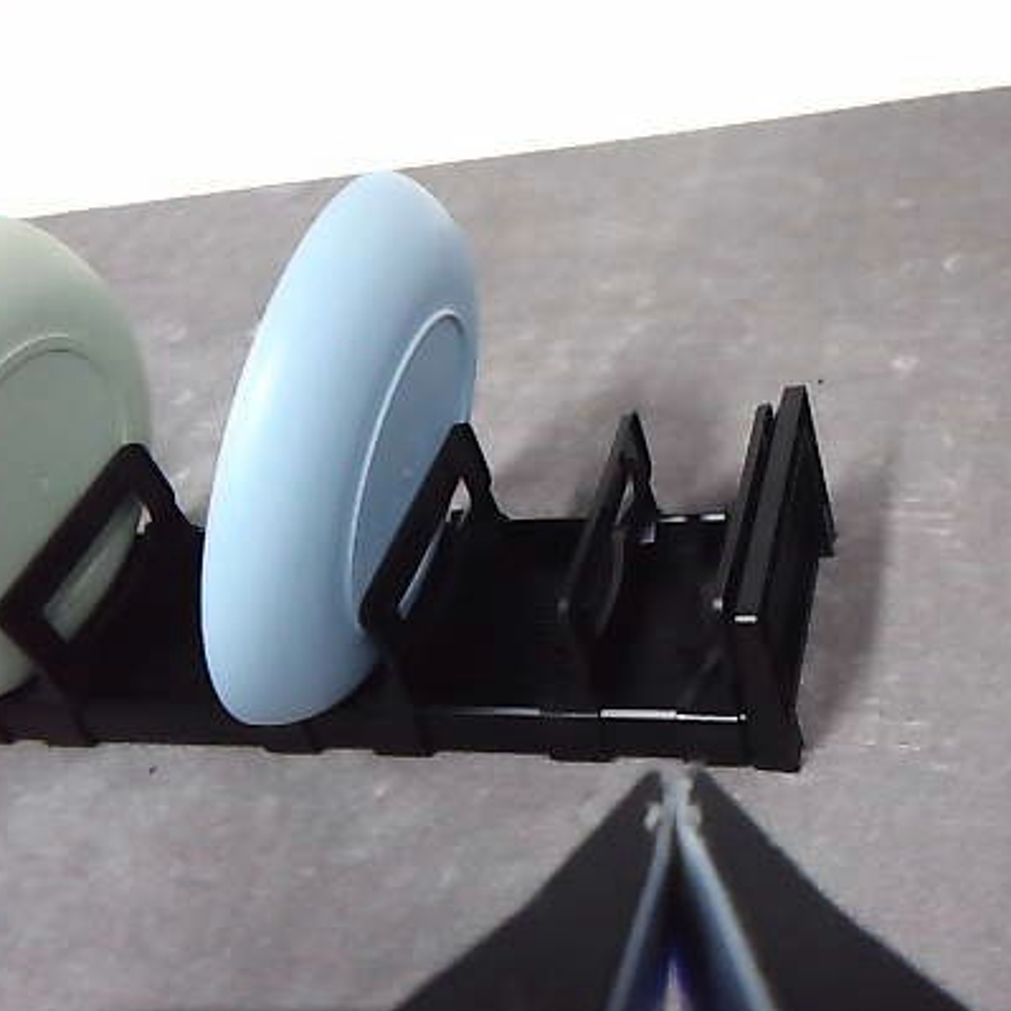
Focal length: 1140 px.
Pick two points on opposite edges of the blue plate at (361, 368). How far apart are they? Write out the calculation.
Real span ≈ 18.2 cm
Opposite edges: (235, 714), (430, 195)
Apparent span = √((430 - 235)² + (714 - 195)²) = 554 px
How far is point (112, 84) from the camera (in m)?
0.842
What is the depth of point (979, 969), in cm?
33.3
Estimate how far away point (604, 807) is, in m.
0.404
